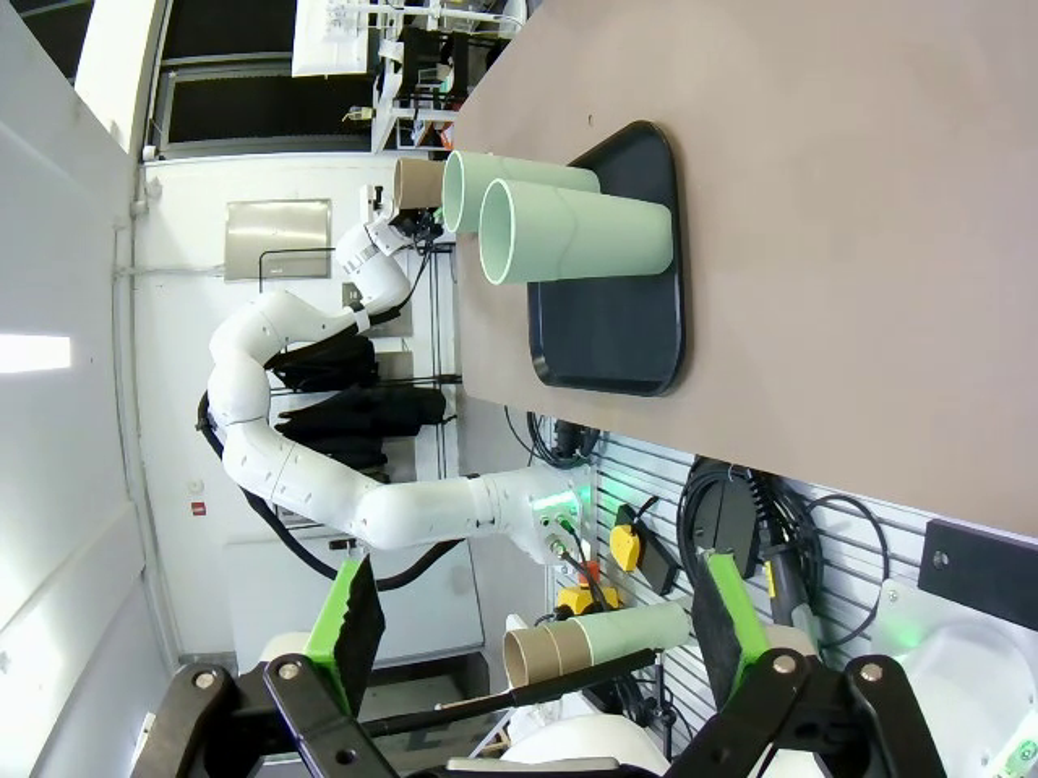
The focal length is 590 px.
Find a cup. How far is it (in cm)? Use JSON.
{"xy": [542, 234], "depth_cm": 43.9}
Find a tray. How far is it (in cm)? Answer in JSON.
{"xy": [604, 333], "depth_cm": 63.5}
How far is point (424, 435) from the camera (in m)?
4.273
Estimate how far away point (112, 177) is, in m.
2.967
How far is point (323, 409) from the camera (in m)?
3.754
